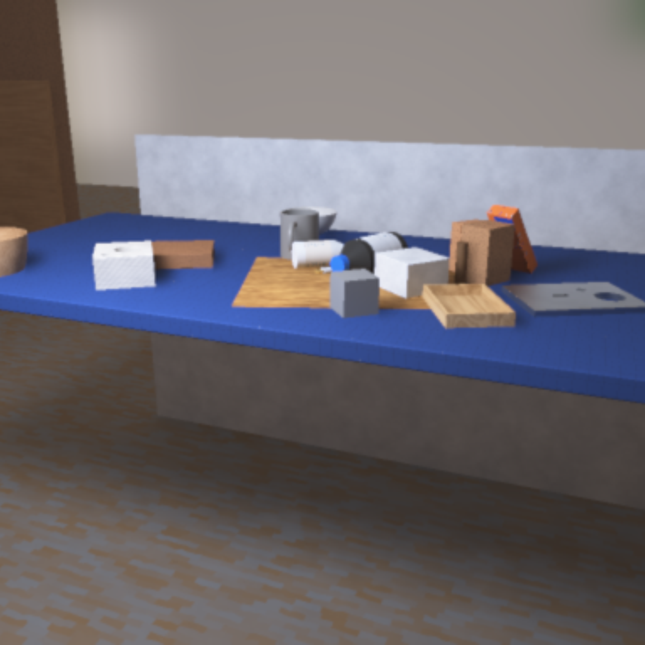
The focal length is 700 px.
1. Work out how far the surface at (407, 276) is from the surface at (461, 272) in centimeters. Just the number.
12.1
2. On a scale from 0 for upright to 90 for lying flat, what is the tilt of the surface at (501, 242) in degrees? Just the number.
0
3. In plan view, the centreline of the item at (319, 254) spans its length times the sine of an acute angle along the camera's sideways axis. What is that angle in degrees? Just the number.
76
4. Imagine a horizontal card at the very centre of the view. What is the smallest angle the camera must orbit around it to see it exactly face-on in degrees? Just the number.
71
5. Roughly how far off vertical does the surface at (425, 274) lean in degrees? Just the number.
0
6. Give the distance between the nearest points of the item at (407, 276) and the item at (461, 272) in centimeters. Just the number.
3.6
